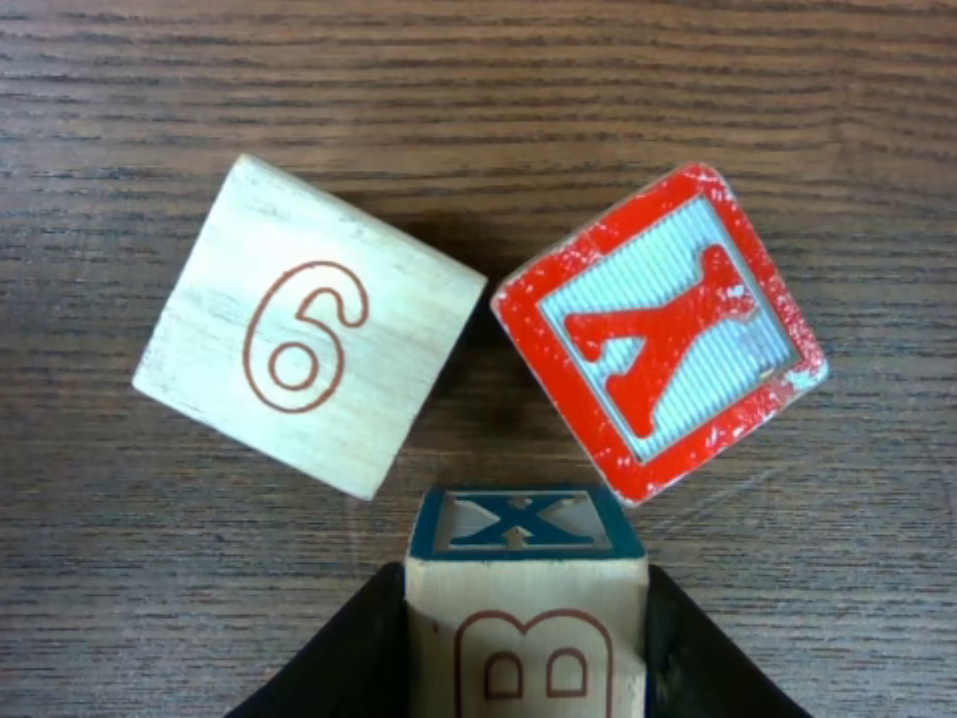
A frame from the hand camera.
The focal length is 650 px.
Question: Can you tell whether the pale wooden cube at <319, 308> is broader than 5cm?
A) Yes
B) No
Answer: B

Question: Would the red-faced cube at <652, 320> go between two walls 5cm apart?
A) Yes
B) No
Answer: A

Question: what depth is the pale wooden cube at <319, 308> at
A) 7.2cm
B) 13.4cm
Answer: A

